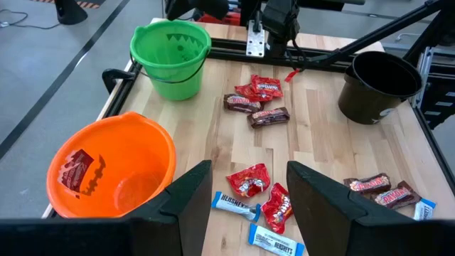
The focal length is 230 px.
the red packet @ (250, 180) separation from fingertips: 33.7 cm
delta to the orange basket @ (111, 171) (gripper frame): 22.1 cm to the left / 15.1 cm down / 26.0 cm forward
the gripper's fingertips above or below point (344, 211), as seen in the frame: Above
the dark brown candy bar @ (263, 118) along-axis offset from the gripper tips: 40.2 cm
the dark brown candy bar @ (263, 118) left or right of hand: Right
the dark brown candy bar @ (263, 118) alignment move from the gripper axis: 6.5 cm to the right / 9.7 cm down
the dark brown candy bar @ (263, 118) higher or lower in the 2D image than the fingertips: Higher
